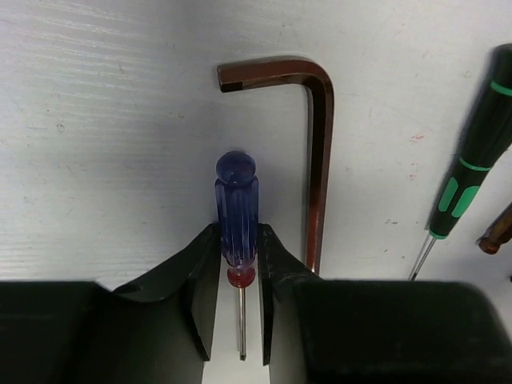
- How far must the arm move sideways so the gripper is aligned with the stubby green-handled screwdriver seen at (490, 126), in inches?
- Right: 4.0 in.
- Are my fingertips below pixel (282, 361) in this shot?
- No.
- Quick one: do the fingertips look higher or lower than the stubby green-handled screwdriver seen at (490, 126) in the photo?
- Lower.
